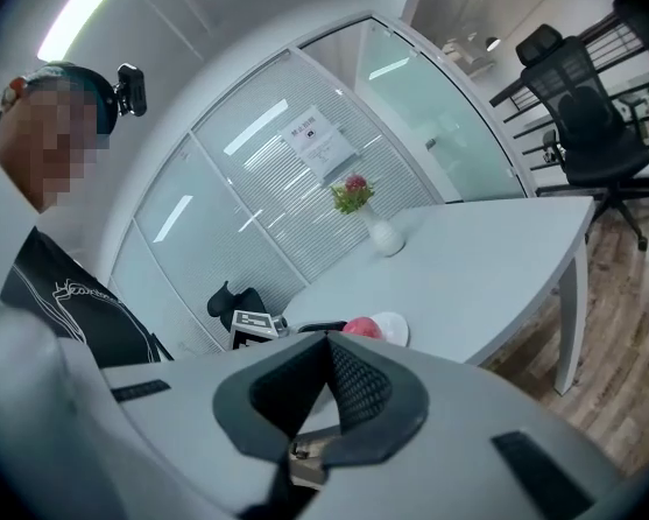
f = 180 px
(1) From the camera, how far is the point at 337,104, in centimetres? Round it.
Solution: 100 cm
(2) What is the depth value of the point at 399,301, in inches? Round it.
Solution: 15 in
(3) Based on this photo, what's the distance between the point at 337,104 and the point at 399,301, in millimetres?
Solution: 1368 mm
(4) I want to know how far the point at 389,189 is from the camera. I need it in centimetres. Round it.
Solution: 111 cm
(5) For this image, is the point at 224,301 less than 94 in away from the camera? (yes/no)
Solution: Yes
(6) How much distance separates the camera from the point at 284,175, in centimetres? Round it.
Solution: 114 cm
